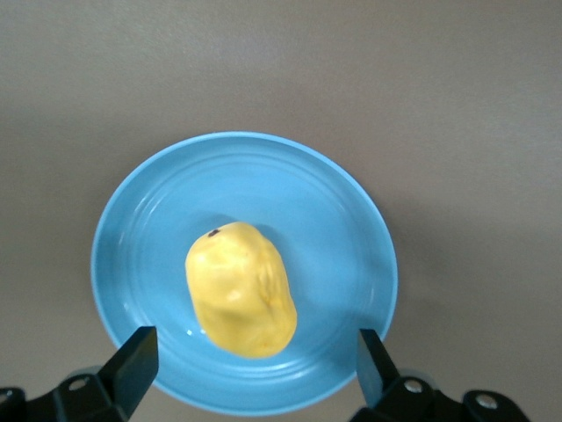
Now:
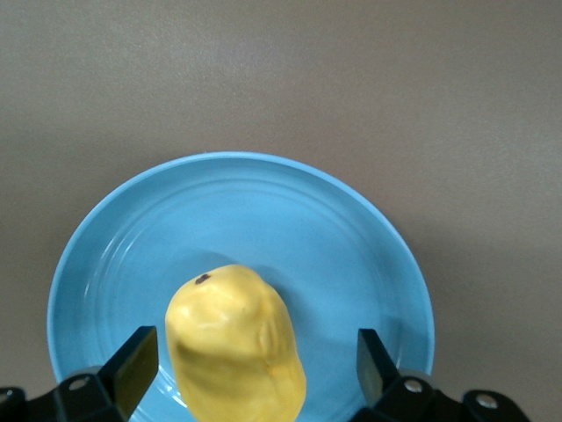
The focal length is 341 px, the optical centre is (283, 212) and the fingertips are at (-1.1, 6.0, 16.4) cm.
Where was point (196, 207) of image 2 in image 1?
[207, 176]
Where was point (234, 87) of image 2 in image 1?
[236, 77]
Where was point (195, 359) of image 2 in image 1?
[209, 293]
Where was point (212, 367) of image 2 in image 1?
[223, 300]
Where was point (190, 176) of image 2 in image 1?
[201, 151]
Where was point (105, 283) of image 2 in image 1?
[134, 239]
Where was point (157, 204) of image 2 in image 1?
[174, 175]
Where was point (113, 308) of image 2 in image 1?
[141, 260]
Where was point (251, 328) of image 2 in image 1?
[252, 269]
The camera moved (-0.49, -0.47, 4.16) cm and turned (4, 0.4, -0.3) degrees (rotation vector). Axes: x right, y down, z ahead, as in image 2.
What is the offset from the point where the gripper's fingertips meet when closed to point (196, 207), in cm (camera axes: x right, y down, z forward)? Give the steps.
Same point in image 1: (207, 176)
Lens distortion: small
Corrected for the turn = (207, 176) rotated by (-4, -0.4, 0.3) degrees = (205, 199)
Shift in x = 205 - 196 = 9 px, too small to triangulate
Estimated depth ~ 18.0 cm
Right of the camera = (x - centre x) * depth / focal length = (196 - 283) * 18.0 / 341 = -4.6 cm
Down from the camera = (y - centre y) * depth / focal length = (207 - 212) * 18.0 / 341 = -0.3 cm
From the fingertips = (right, down, depth) - fingertips = (-4.6, -0.3, 18.0) - (-1.1, 6.0, 16.4) = (-3.5, -6.3, 1.6) cm
If I closed now, would that point be between the fingertips? no
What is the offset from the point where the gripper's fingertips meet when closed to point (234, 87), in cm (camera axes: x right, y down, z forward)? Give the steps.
Same point in image 1: (236, 77)
Lens distortion: small
Corrected for the turn = (236, 77) rotated by (-4, -0.4, 0.3) degrees = (235, 103)
Shift in y = 103 - 87 = 16 px
Pixels from centre = 103 - 212 = -109 px
Depth = (focal length * move down - pixels from centre * move ahead) / shift = (341 * (-0.47) - (-109) * 4.16) / 16 = (-160.27 - (-453.44)) / 16 = 293.17 / 16 = 18.3 cm
Right of the camera = (x - centre x) * depth / focal length = (234 - 283) * 18.3 / 341 = -2.6 cm
Down from the camera = (y - centre y) * depth / focal length = (87 - 212) * 18.3 / 341 = -6.7 cm
From the fingertips = (right, down, depth) - fingertips = (-2.6, -6.7, 18.3) - (-1.1, 6.0, 16.4) = (-1.5, -12.7, 1.9) cm
If I closed now, would that point be between the fingertips? no
